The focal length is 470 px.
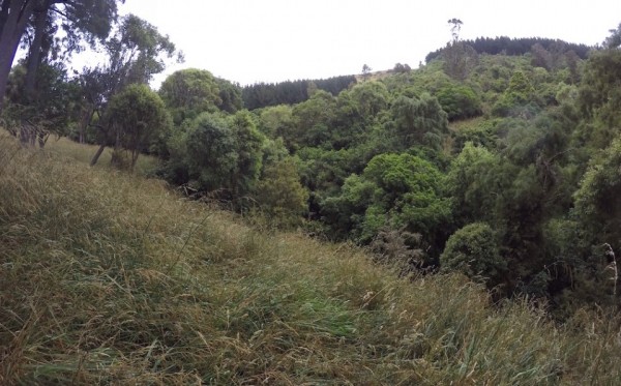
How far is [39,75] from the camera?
1638cm

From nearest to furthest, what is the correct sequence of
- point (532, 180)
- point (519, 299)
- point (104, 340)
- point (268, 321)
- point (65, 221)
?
point (104, 340), point (268, 321), point (65, 221), point (519, 299), point (532, 180)

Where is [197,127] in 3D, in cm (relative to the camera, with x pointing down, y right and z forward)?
(-315, -548, 2272)

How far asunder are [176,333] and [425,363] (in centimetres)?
118

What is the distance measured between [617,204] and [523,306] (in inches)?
342

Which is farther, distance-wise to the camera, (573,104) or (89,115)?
(89,115)

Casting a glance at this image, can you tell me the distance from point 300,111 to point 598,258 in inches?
1122

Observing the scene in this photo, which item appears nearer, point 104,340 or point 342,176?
point 104,340

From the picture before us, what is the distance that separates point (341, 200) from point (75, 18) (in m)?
15.7

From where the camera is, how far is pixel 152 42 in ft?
68.6

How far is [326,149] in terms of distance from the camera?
34094 mm

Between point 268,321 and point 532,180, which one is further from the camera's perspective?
point 532,180

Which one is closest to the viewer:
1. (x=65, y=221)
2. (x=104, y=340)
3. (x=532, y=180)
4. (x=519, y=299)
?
(x=104, y=340)

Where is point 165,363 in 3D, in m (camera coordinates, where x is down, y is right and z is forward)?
(0.73, -0.62, 2.00)

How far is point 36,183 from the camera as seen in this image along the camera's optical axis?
3.53 meters

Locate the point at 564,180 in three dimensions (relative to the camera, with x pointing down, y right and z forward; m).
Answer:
(-0.37, 7.53, 13.93)

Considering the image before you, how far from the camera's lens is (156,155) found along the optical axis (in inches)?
1057

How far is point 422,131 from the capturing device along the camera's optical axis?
3075cm

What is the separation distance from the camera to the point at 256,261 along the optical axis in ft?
11.0

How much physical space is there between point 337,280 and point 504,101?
4307cm

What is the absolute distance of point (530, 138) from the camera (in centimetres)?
1453

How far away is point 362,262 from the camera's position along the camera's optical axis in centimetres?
389

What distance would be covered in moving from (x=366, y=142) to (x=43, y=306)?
32.1m
